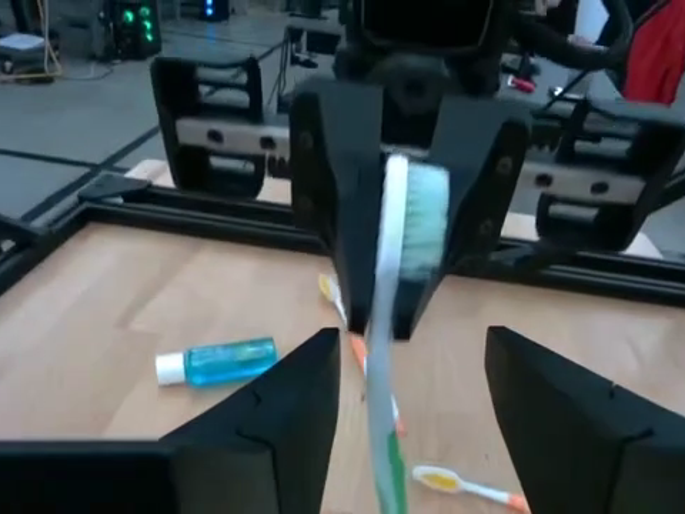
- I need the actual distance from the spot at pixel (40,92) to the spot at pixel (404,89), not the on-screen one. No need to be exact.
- 419 centimeters
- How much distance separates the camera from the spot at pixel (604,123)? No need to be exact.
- 14 centimeters
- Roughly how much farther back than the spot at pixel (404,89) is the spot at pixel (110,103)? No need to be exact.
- 334 centimeters
